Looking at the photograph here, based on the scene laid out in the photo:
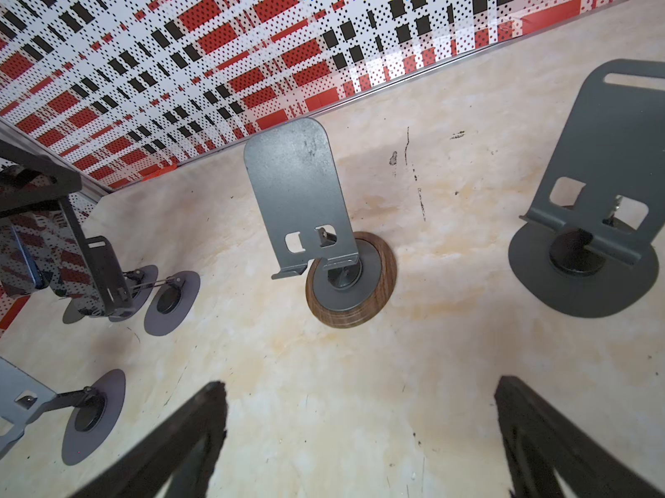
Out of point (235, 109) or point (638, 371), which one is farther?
point (235, 109)

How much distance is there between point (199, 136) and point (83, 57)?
0.639 feet

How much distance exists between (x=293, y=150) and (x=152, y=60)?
0.481m

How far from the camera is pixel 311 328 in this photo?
26.4 centimetres

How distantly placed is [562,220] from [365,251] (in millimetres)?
156

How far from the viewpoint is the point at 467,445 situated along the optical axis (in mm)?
167

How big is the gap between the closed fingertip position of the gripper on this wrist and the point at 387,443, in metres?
0.125

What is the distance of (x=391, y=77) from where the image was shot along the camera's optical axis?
462 millimetres

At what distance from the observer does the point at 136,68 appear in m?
0.522

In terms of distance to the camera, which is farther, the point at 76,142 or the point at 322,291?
the point at 76,142

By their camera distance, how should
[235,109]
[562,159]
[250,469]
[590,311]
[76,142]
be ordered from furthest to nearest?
[76,142] → [235,109] → [250,469] → [590,311] → [562,159]

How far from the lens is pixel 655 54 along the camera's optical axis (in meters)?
0.232

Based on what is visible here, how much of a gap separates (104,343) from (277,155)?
0.379 meters

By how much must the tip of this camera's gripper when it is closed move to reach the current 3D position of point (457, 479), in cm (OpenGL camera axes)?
(6.6, -8.1, -6.7)

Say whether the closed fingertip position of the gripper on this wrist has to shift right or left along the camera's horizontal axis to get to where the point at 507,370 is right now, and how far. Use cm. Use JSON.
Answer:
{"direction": "right", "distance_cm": 10.7}

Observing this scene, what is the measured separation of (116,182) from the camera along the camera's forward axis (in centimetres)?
77.2

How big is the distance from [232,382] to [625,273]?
1.063 feet

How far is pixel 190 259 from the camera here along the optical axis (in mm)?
418

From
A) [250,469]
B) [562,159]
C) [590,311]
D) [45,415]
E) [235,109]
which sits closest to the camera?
[562,159]

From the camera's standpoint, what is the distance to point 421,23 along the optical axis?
398 mm

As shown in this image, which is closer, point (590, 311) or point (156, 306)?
point (590, 311)

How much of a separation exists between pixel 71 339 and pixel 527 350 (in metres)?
0.584

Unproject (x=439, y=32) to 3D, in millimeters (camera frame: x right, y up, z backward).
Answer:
(164, 310, -404)

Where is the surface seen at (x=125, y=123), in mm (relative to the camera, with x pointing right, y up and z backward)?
(-424, 245, -623)

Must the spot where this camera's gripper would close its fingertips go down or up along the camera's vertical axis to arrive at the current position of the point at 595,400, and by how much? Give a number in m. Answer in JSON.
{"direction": "down", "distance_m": 0.034}

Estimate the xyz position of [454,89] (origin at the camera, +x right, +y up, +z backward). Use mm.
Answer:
(159, 193, -340)

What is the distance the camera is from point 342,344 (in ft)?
0.793
